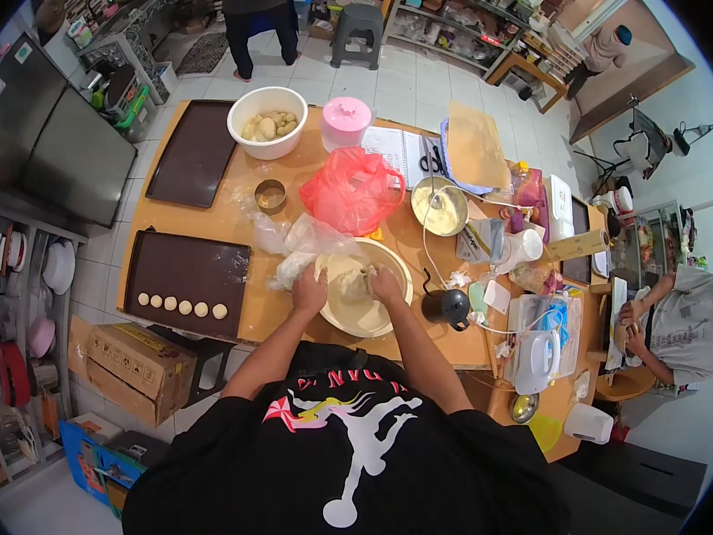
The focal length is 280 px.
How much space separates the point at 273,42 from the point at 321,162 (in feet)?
5.60

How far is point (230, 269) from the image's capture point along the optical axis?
25.56 inches

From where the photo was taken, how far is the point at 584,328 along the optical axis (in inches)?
33.63

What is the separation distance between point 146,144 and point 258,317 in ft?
5.24

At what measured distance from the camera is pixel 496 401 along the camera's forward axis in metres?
0.74

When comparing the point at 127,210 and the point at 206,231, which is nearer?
the point at 206,231

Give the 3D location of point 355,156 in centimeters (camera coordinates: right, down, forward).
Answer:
(0.0, -28.1, 65.5)

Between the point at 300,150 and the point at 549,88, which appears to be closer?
the point at 300,150

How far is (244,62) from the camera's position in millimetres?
1380

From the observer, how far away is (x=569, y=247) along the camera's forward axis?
2.135 feet

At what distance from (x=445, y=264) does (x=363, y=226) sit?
0.880ft

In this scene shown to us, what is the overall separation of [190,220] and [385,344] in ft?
2.06

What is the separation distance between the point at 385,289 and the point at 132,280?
0.69 metres

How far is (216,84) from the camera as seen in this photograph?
4.807 feet

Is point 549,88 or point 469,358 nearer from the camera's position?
point 469,358

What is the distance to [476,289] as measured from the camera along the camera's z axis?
0.75 m

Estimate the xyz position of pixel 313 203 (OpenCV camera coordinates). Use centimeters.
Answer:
(-10.7, -16.0, 66.2)

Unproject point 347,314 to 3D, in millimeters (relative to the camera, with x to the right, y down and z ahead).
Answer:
(-21, 117, 677)

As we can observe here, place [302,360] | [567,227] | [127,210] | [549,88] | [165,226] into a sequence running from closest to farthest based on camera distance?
[302,360] < [165,226] < [567,227] < [127,210] < [549,88]

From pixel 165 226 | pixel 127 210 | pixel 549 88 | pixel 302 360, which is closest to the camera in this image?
pixel 302 360

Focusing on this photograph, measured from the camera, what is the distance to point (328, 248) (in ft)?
1.98

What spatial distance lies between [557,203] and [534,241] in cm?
27.3

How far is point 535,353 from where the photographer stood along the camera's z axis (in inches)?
24.86
